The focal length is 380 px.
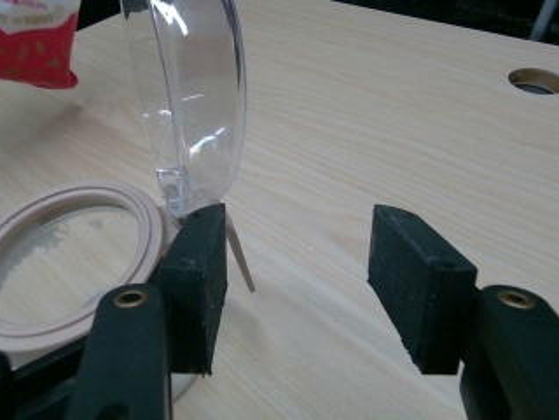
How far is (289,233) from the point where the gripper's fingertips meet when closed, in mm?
148

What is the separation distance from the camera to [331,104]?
14.31 inches

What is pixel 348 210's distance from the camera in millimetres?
271

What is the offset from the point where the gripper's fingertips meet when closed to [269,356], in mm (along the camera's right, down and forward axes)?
(-10, 72, 91)

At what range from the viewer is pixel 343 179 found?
0.959ft

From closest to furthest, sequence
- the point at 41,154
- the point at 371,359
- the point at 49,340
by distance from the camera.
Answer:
the point at 49,340 → the point at 371,359 → the point at 41,154

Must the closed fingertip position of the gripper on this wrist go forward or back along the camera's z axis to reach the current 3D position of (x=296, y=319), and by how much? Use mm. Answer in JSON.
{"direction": "forward", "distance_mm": 105}

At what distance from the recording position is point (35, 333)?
0.120 meters

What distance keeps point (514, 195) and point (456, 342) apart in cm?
24.0

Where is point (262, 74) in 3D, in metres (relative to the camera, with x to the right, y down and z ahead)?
(-0.018, -0.147, 0.410)

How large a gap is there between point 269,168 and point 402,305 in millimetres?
230

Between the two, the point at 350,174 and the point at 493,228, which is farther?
the point at 350,174

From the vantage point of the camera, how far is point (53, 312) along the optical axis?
0.750ft

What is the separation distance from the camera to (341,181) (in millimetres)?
291

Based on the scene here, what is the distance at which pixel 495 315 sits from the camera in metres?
0.064

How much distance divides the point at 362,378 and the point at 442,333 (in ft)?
0.440

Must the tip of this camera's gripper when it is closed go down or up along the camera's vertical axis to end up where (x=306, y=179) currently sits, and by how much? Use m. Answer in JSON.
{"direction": "up", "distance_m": 0.030}

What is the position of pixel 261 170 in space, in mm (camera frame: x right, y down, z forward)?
(-15, -32, 305)

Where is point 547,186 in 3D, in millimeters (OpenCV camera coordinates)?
(191, -17, 276)

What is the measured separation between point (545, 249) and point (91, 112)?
405 millimetres

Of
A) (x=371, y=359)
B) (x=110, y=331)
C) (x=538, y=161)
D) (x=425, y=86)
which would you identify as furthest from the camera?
(x=425, y=86)

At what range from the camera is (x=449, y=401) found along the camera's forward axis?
0.605ft

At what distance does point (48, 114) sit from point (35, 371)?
401 millimetres

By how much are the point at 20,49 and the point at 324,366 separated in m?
0.339

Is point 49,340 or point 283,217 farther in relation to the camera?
point 283,217

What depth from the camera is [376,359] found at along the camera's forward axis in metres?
0.199

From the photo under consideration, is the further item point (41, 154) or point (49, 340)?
point (41, 154)
